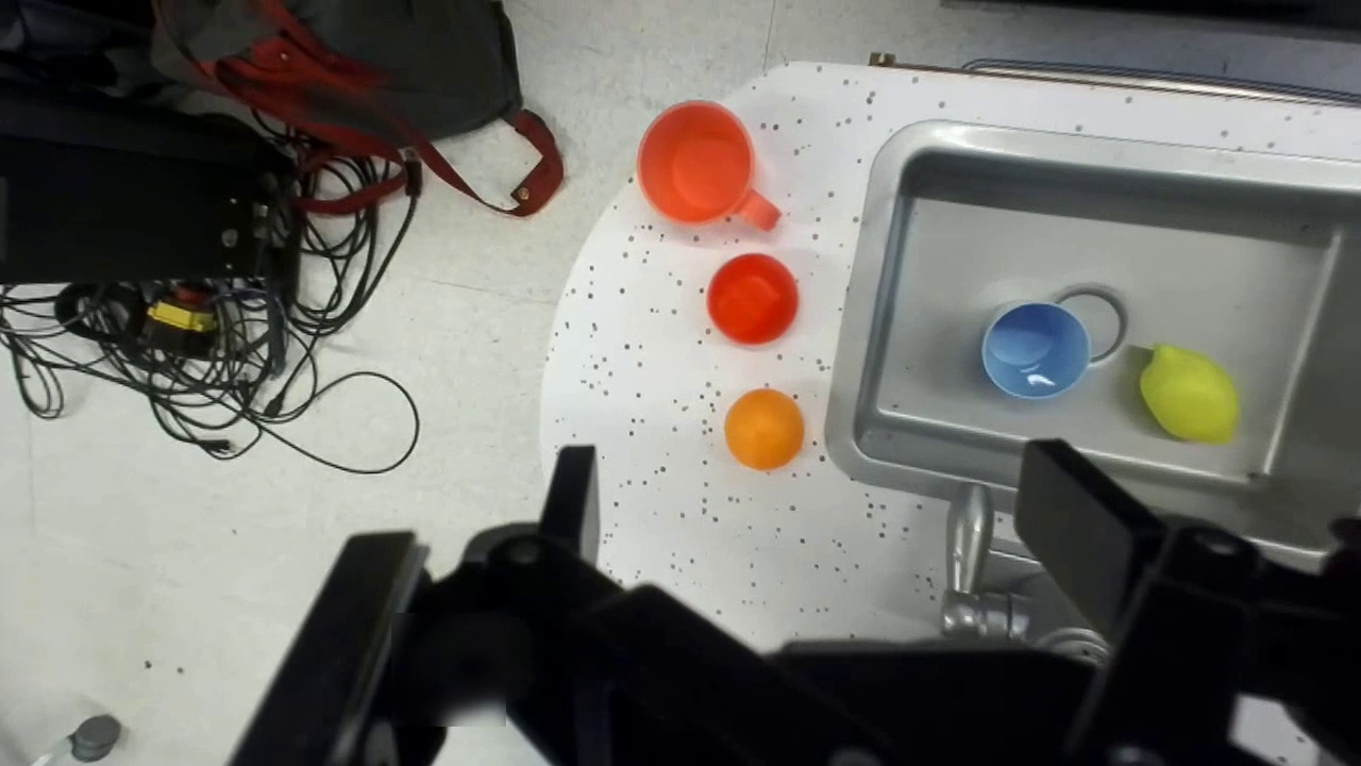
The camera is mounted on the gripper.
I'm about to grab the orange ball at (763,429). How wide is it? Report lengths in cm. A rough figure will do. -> 4 cm
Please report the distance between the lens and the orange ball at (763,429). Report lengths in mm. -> 394 mm
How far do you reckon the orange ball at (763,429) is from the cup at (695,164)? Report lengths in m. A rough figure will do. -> 0.14 m
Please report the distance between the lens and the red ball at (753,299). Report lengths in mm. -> 394 mm
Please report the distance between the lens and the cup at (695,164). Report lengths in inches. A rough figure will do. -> 15 in
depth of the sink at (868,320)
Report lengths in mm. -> 404 mm
